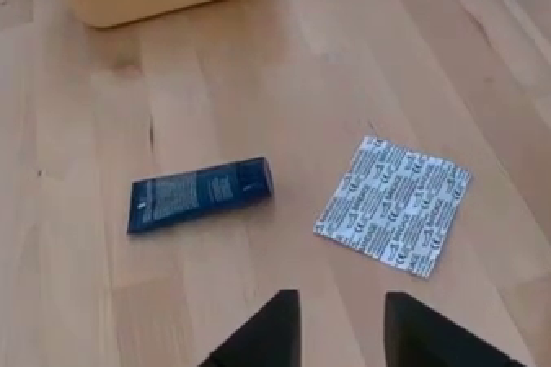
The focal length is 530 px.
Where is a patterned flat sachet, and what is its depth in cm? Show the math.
Position in the image: (395, 204)
Endpoints: (340, 180), (450, 226)
Size in the image = √((450 - 340)² + (226 - 180)²) = 119 px
True size ≈ 8.1 cm
Depth = focal length × true size / size in the image = 530 × 8.1 / 119 = 36.1 cm
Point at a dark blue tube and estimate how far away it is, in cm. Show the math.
Position in the image: (199, 194)
Endpoints: (129, 209), (269, 174)
Size in the image = √((269 - 129)² + (209 - 174)²) = 144 px
True size ≈ 10.4 cm
Depth = focal length × true size / size in the image = 530 × 10.4 / 144 = 38.3 cm
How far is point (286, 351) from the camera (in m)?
0.077
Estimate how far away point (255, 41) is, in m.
0.458
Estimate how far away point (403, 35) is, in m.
0.450
